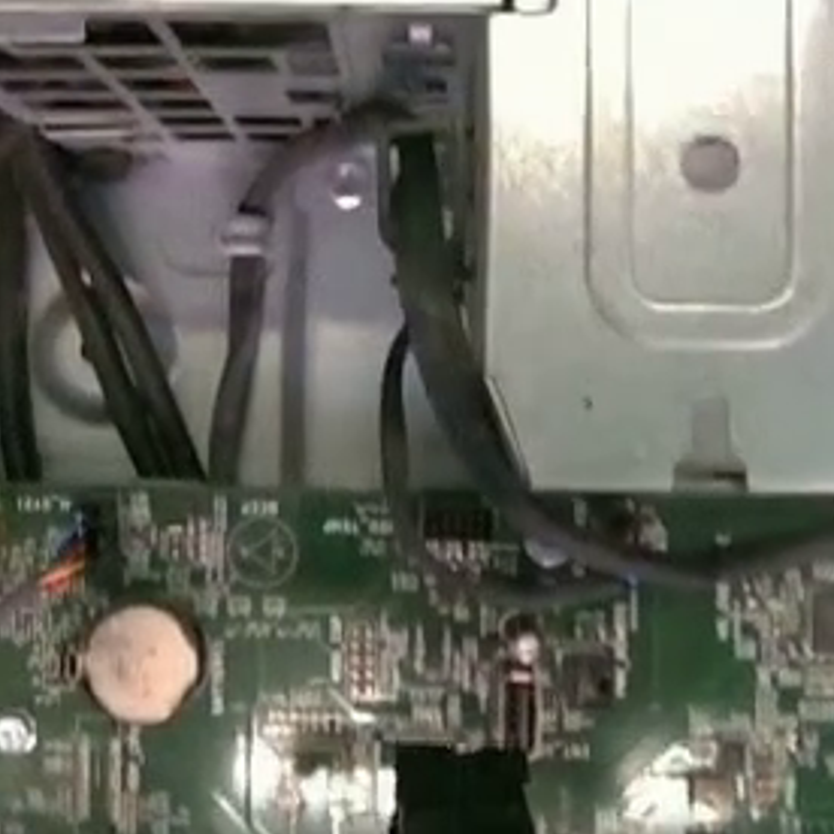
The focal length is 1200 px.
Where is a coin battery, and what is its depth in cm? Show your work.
Pixel: (140, 654)
Edge pixels: (98, 620), (179, 702)
Size in the image = √((179 − 98)² + (702 − 620)²) = 115 px
Real size ≈ 2.0 cm
Depth = focal length × real size ÷ size in the image = 1200 × 2.0 ÷ 115 = 20.9 cm
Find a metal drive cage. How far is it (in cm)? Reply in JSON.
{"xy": [708, 37], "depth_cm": 13.0}
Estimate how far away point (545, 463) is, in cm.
13.0
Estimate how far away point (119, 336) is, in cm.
22.4
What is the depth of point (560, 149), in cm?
13.1
